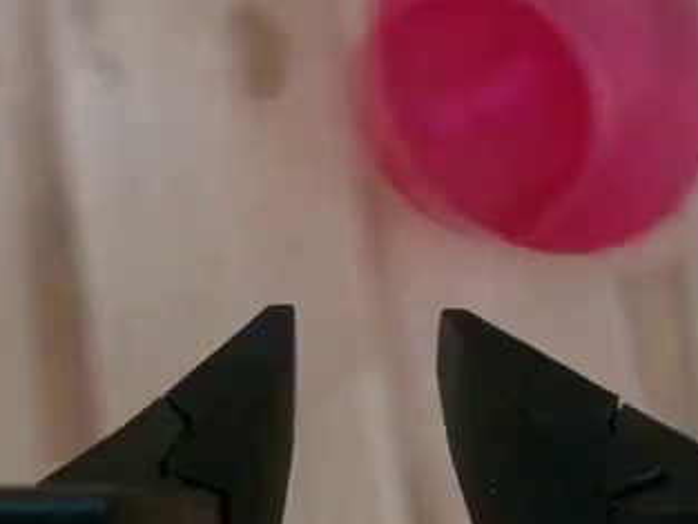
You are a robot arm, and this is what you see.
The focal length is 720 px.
Given pixel (625,92) and pixel (538,422), return the one closer to the camera. Return JSON. -> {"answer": "pixel (538,422)"}
I'd like the distance from the camera to pixel (380,404). In centimeters, please. Round it. Return JSON. -> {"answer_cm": 24}
From where this photo was taken, how far away is pixel (201,76)? In centimeters, please. Round it. Return JSON. -> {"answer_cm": 23}
How much distance lies between pixel (94,306) and pixel (460,498), point to point? In centimeters, please. Round it. Return JSON. -> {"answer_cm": 13}
For this image, determine the depth of pixel (460,498). In centimeters, please. Round it. Return JSON. -> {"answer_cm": 24}
Need depth of pixel (349,121) from the camera. In centimeters, please. Round it. Return JSON. -> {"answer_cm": 24}
